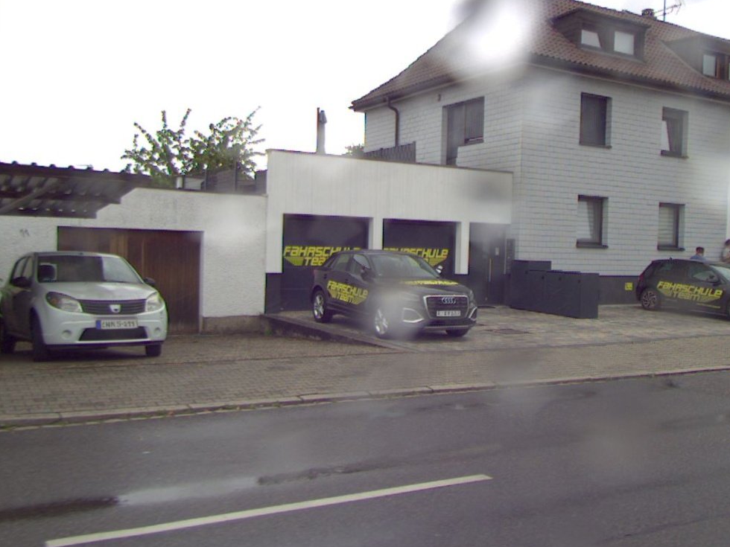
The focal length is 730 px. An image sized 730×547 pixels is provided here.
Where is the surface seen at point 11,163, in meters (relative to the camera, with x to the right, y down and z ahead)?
(-4.21, -1.26, 8.80)

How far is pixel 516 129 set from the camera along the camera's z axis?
1989 cm

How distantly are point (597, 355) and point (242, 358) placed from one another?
555 cm

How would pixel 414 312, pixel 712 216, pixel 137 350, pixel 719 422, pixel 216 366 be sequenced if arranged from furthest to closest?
1. pixel 712 216
2. pixel 414 312
3. pixel 137 350
4. pixel 216 366
5. pixel 719 422

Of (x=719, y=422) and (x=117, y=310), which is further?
(x=117, y=310)

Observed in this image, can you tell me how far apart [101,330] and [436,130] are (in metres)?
15.5

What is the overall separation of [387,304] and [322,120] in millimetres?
8326

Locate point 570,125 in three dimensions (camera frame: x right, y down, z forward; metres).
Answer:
(5.83, -4.04, 20.72)

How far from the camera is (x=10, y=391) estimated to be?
24.0 ft

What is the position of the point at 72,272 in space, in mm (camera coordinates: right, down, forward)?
(-3992, -11, 10083)

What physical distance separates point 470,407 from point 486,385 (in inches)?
436

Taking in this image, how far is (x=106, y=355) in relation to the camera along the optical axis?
9.36 m

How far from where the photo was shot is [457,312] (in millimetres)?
12907

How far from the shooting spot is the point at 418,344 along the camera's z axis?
455 inches

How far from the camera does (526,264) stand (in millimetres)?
19275

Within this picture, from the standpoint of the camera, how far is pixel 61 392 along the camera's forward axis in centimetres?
738

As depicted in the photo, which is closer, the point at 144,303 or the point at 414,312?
the point at 144,303

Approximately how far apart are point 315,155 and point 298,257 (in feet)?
7.70

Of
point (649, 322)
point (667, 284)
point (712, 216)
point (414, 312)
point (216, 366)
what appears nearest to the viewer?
point (216, 366)

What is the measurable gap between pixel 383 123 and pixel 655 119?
905 centimetres

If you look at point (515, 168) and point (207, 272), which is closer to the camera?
point (207, 272)

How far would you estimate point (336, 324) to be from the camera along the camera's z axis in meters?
13.8

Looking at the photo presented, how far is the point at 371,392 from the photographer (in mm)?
8283
